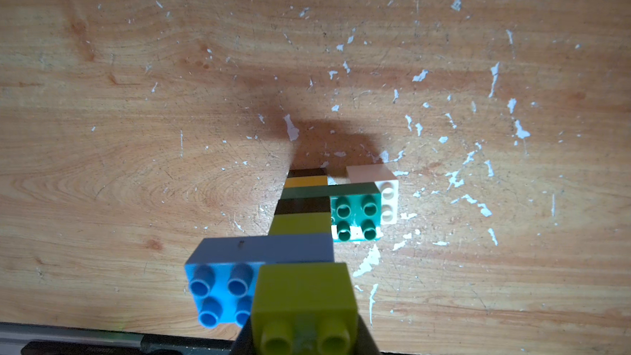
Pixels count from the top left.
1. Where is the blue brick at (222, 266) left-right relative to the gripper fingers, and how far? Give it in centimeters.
left by 2.9
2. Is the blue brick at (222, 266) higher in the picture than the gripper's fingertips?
yes
